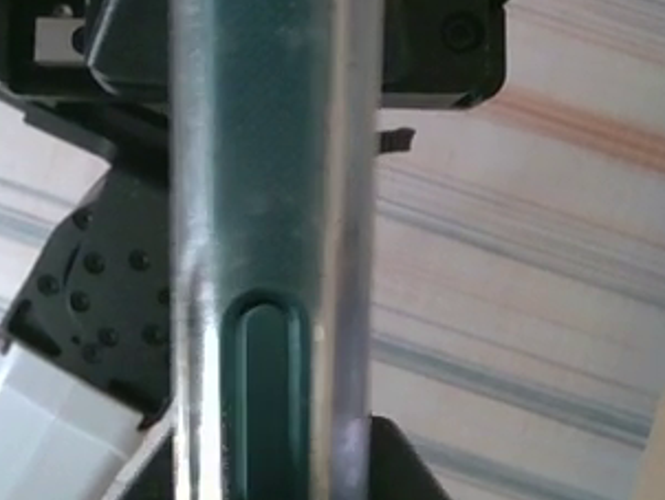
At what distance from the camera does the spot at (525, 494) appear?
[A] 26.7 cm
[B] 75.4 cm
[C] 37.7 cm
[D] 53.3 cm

[B] 75.4 cm

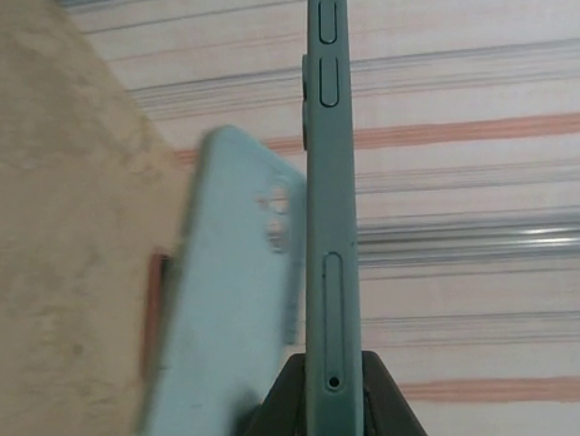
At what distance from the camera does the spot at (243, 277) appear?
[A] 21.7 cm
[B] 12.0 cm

[A] 21.7 cm

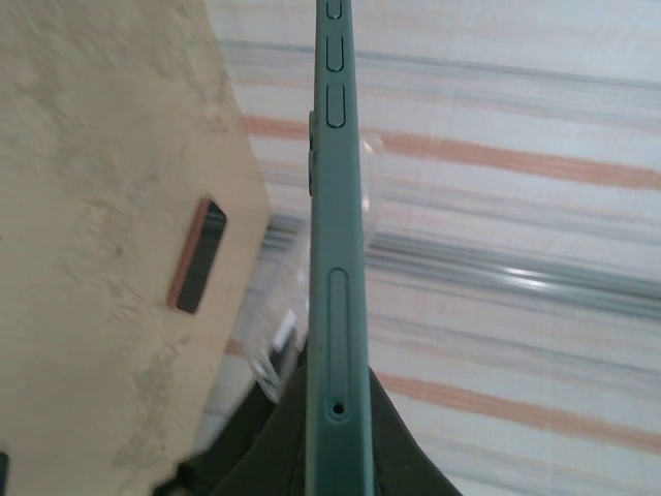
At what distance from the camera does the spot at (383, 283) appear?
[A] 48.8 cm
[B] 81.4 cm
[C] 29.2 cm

[B] 81.4 cm

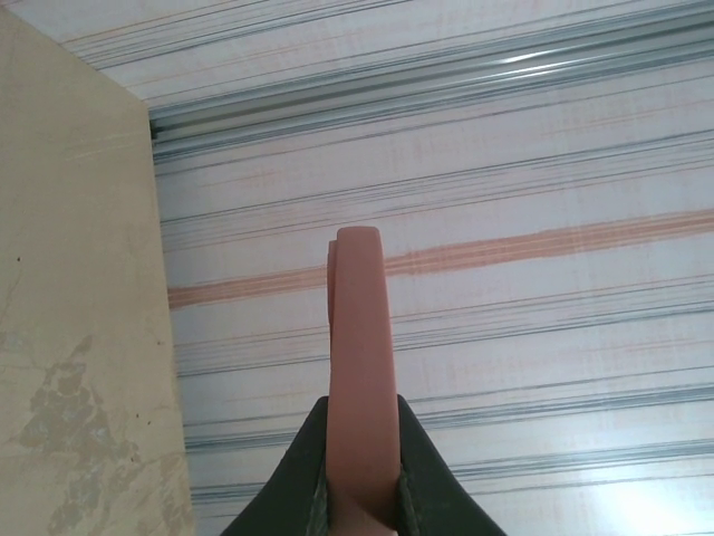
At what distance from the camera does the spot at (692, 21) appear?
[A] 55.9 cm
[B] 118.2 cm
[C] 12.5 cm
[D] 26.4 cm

[A] 55.9 cm

